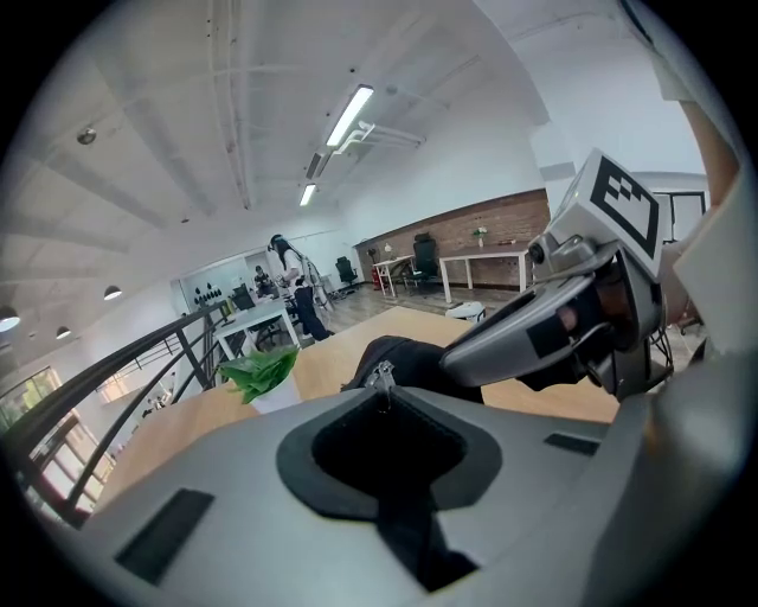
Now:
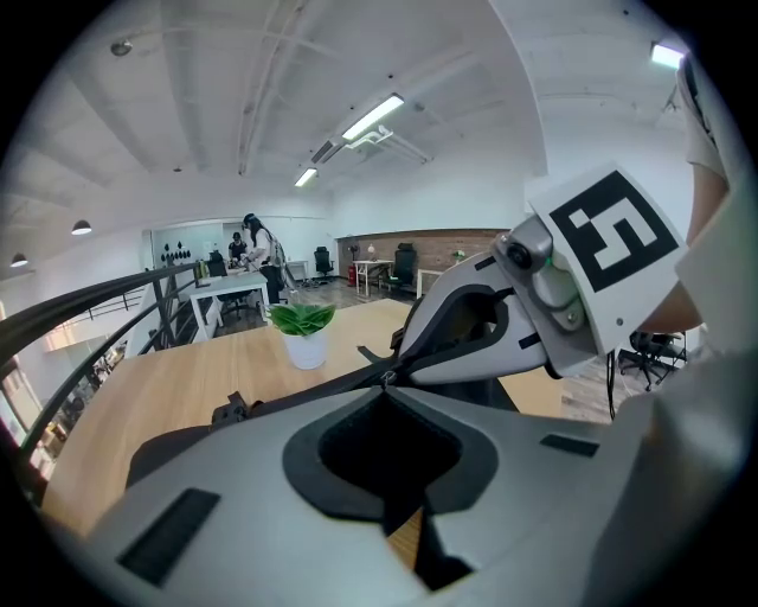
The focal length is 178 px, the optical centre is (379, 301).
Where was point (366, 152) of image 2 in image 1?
[356, 153]
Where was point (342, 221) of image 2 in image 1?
[355, 227]
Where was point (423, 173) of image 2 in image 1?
[420, 157]
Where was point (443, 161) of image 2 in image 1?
[437, 139]
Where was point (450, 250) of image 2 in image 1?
[470, 230]
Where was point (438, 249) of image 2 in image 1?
[457, 231]
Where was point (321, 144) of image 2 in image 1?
[310, 158]
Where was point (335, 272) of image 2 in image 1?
[360, 278]
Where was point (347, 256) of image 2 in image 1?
[367, 261]
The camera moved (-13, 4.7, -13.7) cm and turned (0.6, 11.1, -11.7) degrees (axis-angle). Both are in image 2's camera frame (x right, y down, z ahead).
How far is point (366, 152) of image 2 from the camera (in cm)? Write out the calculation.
In image 1: (356, 153)
Lens distortion: too large to triangulate
Estimated depth ≈ 326.0 cm
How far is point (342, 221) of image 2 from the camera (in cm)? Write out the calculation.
In image 1: (355, 227)
Lens distortion: small
Corrected for the turn = (355, 227) rotated by (-0.6, -11.1, 11.7) degrees = (335, 219)
Parallax in x = 335 - 342 = -7 px, too small to triangulate
Estimated depth ≈ 520.9 cm
